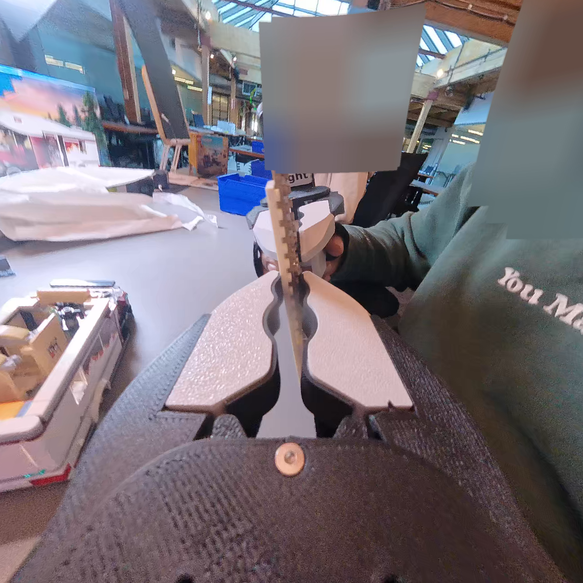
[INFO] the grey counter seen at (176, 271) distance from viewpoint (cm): 39
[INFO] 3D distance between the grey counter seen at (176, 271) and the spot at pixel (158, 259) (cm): 5
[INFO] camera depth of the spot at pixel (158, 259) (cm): 41
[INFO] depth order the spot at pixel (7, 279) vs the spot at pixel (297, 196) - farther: spot at pixel (7, 279)
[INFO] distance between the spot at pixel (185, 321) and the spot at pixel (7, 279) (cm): 23
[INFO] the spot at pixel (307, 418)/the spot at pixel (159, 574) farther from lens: spot at pixel (307, 418)
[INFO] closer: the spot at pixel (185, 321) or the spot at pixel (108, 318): spot at pixel (108, 318)
